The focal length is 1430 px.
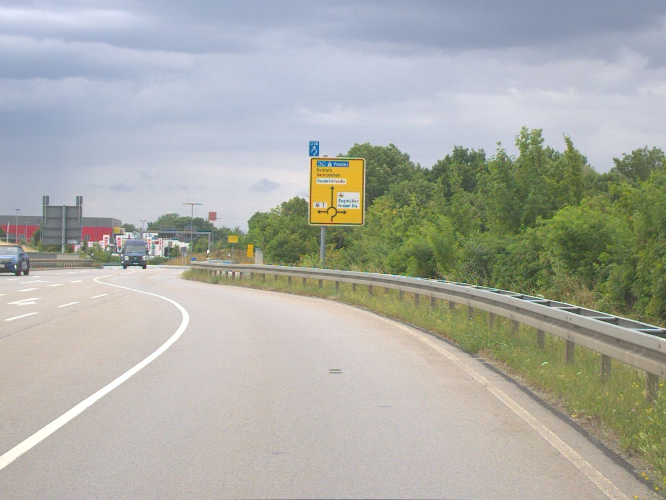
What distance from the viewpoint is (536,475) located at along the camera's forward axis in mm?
9170

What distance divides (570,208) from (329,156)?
19.6 meters

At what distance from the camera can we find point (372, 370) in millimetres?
16572

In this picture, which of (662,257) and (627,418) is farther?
(662,257)

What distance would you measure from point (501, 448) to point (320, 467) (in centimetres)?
160

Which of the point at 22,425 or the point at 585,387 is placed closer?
the point at 22,425

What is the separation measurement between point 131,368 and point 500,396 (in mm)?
4882

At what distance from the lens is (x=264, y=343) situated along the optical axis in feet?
67.6

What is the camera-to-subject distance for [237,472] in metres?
9.27

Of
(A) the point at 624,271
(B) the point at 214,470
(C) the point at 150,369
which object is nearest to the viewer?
(B) the point at 214,470

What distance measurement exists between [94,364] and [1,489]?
8.75m

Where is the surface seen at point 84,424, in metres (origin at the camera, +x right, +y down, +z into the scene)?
(-2.05, 1.43, 11.76)

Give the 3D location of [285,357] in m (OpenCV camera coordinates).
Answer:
(-0.60, 1.36, 18.12)

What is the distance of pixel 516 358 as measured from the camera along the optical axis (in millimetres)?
17229

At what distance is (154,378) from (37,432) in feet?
13.9

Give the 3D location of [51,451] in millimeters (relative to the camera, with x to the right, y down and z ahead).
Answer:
(-2027, 1436, 10284)

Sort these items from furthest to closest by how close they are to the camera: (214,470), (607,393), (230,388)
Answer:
(230,388) → (607,393) → (214,470)

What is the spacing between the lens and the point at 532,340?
19266 millimetres

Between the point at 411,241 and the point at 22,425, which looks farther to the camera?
the point at 411,241

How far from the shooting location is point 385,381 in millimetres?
15201

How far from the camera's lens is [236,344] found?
20562mm

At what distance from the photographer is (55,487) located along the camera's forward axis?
346 inches

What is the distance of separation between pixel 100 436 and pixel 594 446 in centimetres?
375
